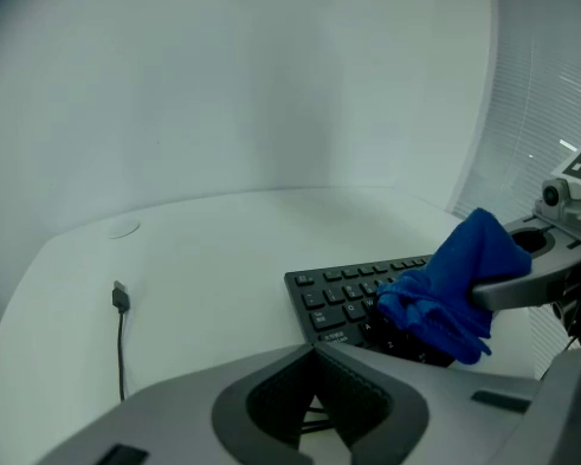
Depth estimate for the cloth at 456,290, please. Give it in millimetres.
About 87 mm.
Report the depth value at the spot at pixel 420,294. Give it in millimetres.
About 102 mm.
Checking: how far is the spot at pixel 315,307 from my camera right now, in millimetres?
About 136 mm.
